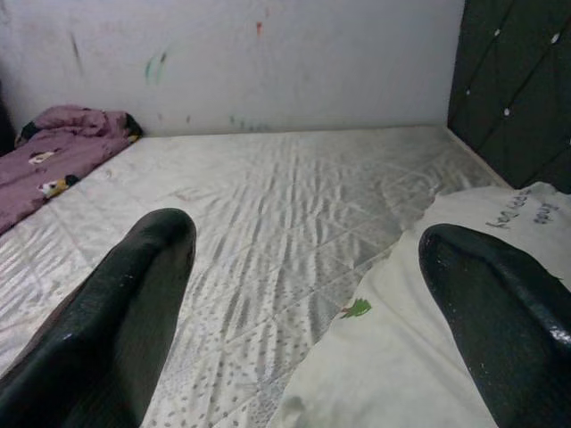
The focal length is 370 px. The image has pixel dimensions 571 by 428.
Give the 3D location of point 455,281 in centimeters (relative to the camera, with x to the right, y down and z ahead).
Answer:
(3.9, 1.6, 8.5)

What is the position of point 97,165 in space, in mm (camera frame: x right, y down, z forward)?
(-667, -171, 1284)

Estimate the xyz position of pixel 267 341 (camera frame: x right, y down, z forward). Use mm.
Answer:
(-32, 199, 571)

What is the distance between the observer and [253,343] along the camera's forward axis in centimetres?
56.9

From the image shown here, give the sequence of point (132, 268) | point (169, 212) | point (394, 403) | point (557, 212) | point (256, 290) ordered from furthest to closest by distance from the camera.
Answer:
1. point (256, 290)
2. point (557, 212)
3. point (394, 403)
4. point (169, 212)
5. point (132, 268)

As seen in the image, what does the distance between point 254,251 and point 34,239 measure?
0.561m

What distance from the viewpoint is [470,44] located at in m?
1.166

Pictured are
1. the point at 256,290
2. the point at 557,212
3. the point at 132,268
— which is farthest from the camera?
the point at 256,290

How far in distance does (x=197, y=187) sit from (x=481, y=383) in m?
1.054

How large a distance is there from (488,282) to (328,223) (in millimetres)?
793

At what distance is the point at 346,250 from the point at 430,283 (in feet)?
2.219

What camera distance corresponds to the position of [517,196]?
1.923 feet

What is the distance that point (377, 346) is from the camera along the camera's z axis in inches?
15.25

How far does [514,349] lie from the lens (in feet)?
0.215

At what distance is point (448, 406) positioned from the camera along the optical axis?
0.318 meters

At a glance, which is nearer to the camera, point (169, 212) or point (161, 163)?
point (169, 212)

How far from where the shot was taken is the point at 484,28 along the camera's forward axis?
1066 mm

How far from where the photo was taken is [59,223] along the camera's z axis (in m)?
0.958

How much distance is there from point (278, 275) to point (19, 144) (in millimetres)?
1397

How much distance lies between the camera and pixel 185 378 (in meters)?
0.523

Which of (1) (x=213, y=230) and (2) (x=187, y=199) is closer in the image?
(1) (x=213, y=230)

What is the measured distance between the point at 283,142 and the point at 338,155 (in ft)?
0.806

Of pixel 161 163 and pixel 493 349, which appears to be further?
pixel 161 163
